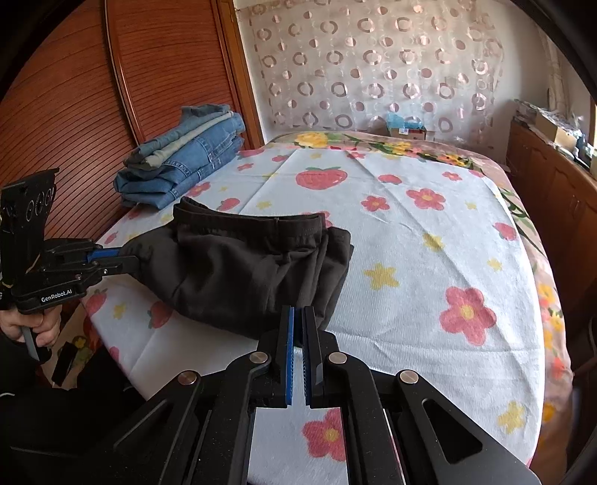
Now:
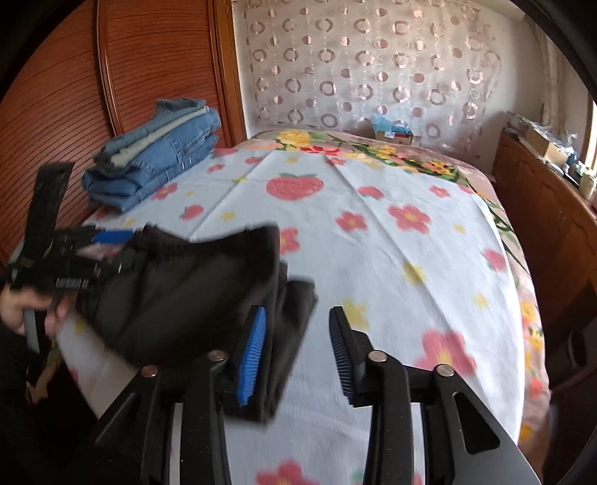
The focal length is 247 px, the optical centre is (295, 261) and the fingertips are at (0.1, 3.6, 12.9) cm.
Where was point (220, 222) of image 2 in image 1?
[257, 210]
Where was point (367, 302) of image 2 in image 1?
[395, 264]
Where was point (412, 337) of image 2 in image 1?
[437, 293]
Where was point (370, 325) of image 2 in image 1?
[400, 283]
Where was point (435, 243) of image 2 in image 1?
[450, 218]
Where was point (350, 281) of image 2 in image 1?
[378, 249]
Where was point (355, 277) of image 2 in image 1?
[383, 245]
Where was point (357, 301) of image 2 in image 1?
[387, 264]
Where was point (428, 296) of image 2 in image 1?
[447, 260]
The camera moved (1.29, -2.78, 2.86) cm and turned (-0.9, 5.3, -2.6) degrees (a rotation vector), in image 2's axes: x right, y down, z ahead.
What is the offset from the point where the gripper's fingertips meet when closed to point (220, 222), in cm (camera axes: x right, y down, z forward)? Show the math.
Match in image 1: (257, 210)
Lens distortion: small
With the camera's turn undone = (257, 210) rotated by (0.9, -5.3, 2.6) degrees = (236, 203)
Disparity in y = 203 - 222 = -19 px
Pixels from centre = 203 - 261 = -58 px
Depth = (focal length * move down - pixels from centre * move ahead) / disparity = (247 * (-2.78) - (-58) * 2.86) / (-19) = (-686.66 - (-165.88)) / (-19) = -520.78 / (-19) = 27.4 cm
Right of the camera ~ -8.7 cm
Down from the camera ~ -4.5 cm
Offset = (right, down, depth) - fingertips = (-8.7, -4.5, 27.4) - (0.1, 3.6, 12.9) = (-8.8, -8.1, 14.5) cm
Would closing now pinch that exact spot? no
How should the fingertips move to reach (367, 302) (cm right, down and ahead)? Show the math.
Match in image 1: (395, 264)
Lens distortion: small
With the camera's turn undone = (395, 264) rotated by (0.9, -5.3, 2.6) degrees = (369, 264)
Disparity in y = 264 - 302 = -38 px
Pixels from centre = 264 - 261 = 3 px
Depth = (focal length * move down - pixels from centre * move ahead) / disparity = (247 * (-2.78) - 3 * 2.86) / (-38) = (-686.66 - 8.58) / (-38) = -695.24 / (-38) = 18.3 cm
Right of the camera ~ 5.6 cm
Down from the camera ~ 3.2 cm
Offset = (right, down, depth) - fingertips = (5.6, 3.2, 18.3) - (0.1, 3.6, 12.9) = (5.5, -0.4, 5.4) cm
Would closing now pinch that exact spot? no
